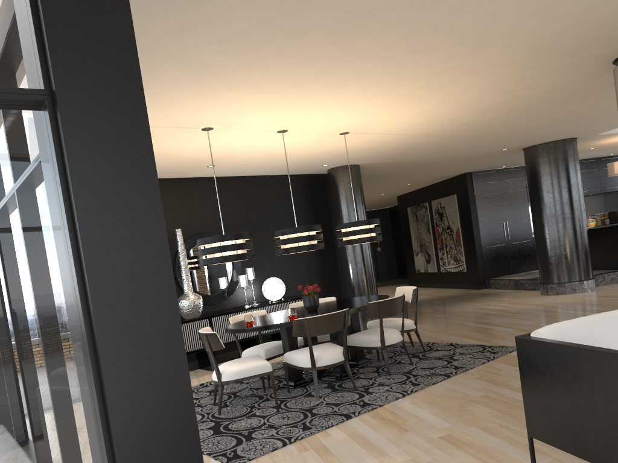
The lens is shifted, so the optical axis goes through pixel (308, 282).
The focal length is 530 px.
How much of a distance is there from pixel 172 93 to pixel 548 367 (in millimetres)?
3215

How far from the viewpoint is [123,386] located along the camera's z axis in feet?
6.04

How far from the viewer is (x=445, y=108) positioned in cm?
579

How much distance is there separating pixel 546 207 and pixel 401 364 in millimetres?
5375

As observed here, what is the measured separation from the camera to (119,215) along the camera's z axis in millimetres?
1858

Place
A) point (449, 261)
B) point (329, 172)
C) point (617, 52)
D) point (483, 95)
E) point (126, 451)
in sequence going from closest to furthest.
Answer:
point (126, 451) < point (617, 52) < point (483, 95) < point (329, 172) < point (449, 261)

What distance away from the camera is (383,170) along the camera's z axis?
9.91m

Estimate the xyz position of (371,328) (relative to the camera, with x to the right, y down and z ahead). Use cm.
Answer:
(71, 52, 601)

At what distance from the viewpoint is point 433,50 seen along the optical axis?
155 inches

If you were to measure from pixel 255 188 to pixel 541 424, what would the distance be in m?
6.26

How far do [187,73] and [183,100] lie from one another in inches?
22.5

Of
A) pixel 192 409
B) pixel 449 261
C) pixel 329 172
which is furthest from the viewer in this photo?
pixel 449 261

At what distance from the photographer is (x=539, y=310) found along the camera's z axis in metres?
8.25

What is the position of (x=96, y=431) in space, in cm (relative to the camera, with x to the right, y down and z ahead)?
(-75, 53, 189)

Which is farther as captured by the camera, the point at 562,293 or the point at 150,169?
the point at 562,293

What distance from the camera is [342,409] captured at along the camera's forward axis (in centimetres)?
458

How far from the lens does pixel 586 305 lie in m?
8.06

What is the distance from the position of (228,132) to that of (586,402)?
419 centimetres

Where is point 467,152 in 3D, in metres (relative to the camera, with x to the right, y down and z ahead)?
(2.76, -2.26, 9.28)

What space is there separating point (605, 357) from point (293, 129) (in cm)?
419

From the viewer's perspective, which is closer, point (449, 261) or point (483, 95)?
point (483, 95)

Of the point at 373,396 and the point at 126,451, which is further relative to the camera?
the point at 373,396

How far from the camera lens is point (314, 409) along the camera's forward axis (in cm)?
473
